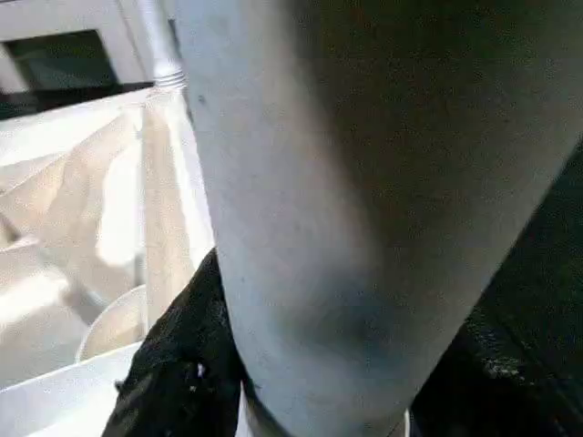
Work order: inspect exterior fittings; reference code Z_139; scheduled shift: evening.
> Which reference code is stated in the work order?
The reference code stated in the work order is Z_139.
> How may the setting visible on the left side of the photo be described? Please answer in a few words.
Pale, brightly lit structures with shadows
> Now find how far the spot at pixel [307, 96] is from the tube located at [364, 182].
1.1 centimetres
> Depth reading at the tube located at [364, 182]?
4.0 centimetres
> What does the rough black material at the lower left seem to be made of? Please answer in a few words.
Dark fabric, apparently
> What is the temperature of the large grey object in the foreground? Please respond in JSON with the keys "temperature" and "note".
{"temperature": null, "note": "The temperature cannot be determined from the photo."}
